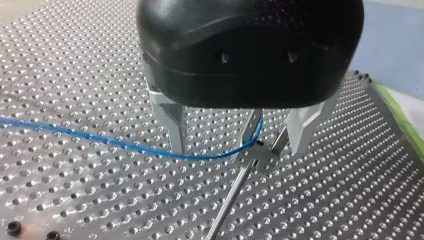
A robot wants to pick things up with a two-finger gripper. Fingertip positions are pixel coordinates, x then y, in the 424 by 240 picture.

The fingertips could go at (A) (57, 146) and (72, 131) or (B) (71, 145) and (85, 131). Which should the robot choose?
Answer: B

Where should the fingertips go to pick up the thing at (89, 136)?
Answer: [[102, 153], [112, 137]]

